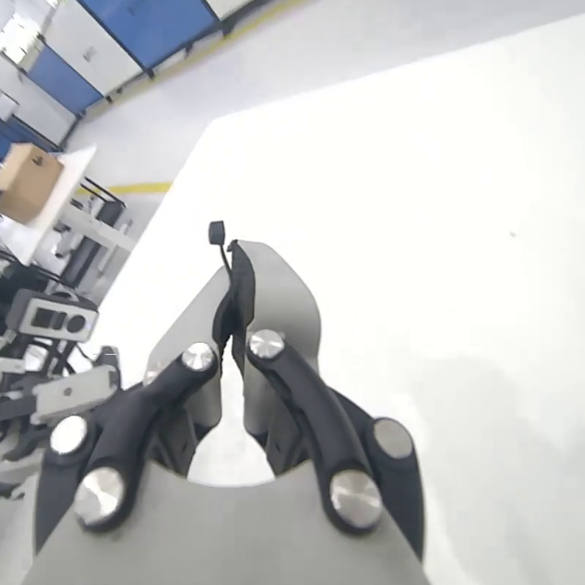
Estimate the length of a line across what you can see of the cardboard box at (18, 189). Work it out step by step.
Actual span ≈ 34.4 cm
Endpoints: (4, 214), (41, 150)
Span in the image = sqrt((41 - 4)^2 + (214 - 150)^2) = 74 px
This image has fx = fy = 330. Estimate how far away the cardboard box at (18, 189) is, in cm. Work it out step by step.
Distance from the camera = focal length * actual span / span in the image = 330 * 34.4 / 74 = 153.4 cm
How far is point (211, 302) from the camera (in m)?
0.107
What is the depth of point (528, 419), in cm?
19.6
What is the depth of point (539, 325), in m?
0.211
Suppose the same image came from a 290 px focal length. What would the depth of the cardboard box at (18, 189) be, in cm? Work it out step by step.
Distance from the camera = focal length * actual span / span in the image = 290 * 34.4 / 74 = 134.8 cm
